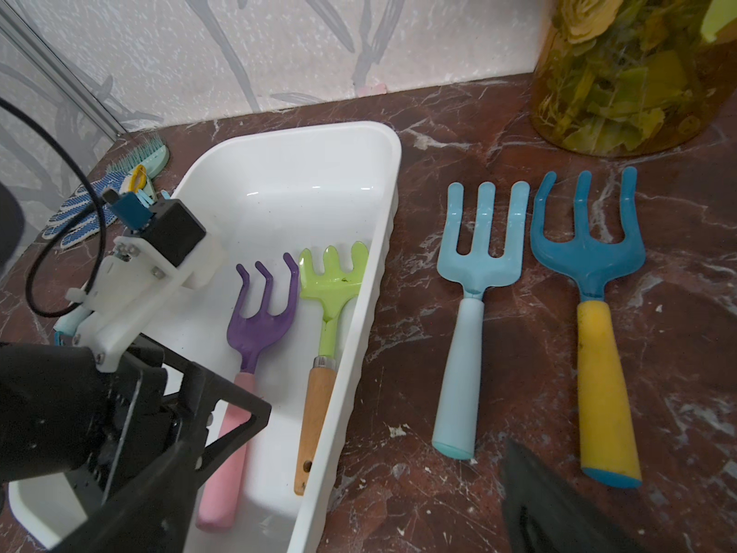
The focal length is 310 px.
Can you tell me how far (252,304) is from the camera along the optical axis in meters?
0.313

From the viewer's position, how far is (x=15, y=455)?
0.118 meters

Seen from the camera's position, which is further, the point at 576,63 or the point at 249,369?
the point at 576,63

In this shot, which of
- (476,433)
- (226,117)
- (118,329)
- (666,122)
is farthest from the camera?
(226,117)

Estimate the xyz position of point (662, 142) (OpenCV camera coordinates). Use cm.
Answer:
(24.5, -10.5, 28.3)

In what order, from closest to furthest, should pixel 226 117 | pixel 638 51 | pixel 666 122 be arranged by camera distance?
pixel 638 51
pixel 666 122
pixel 226 117

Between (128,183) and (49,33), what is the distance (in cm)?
34.6

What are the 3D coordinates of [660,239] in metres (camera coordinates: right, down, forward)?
(0.219, -0.026, 0.253)

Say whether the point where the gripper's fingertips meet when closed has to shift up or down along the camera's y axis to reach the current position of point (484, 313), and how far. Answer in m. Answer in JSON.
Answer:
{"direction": "up", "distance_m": 0.023}

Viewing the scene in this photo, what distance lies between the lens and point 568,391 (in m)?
0.218

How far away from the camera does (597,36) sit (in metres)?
0.247

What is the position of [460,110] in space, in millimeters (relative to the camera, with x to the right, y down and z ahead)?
(107, -185, 383)

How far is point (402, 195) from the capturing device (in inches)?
13.40

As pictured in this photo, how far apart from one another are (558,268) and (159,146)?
635 mm

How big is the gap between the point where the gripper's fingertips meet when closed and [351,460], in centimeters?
15.1

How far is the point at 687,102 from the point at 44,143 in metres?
0.948

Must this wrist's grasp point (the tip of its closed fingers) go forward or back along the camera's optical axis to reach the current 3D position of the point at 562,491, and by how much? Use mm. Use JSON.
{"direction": "back", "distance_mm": 20}

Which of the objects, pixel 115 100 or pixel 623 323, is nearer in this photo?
pixel 623 323

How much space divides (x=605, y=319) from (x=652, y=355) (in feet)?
0.118

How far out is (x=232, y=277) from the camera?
0.339 m

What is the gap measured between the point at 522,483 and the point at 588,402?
0.473 ft

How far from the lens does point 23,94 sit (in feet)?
1.741

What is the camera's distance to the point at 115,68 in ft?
1.817

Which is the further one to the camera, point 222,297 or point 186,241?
point 222,297

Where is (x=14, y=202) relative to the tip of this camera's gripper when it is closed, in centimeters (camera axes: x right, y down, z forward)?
(-11.8, -7.6, 0.5)

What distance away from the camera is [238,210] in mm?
385

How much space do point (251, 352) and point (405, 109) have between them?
33.8 cm
